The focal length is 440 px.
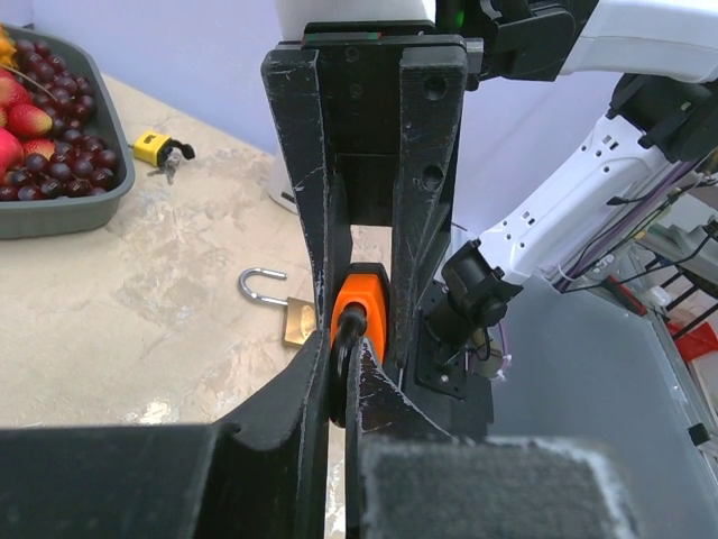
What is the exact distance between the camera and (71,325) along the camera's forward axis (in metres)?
0.408

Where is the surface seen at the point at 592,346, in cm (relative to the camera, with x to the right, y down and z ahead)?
(39.5, 12.8, 75.6)

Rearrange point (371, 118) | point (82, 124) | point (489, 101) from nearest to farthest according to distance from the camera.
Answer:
point (371, 118) → point (82, 124) → point (489, 101)

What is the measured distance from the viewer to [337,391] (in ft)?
0.414

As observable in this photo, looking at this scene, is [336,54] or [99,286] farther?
[99,286]

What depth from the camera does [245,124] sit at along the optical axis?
0.773 metres

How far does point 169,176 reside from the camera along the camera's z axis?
60.3cm

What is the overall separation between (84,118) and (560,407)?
0.748m

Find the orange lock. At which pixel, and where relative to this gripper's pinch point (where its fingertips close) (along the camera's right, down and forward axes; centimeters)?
[368,307], offset (0.9, -1.2, 1.1)

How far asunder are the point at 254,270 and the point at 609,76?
1.919 ft

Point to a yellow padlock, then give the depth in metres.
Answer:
(153,148), 0.587 metres

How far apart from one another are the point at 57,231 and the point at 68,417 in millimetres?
206

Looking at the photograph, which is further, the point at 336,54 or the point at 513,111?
the point at 513,111

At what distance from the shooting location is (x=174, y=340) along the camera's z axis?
0.442m

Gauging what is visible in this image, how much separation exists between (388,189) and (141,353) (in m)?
0.332

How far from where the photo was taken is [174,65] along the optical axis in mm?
730

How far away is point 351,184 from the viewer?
0.683 ft

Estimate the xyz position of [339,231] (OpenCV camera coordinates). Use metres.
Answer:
(-0.012, -0.018, 0.191)

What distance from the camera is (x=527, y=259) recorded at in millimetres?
492
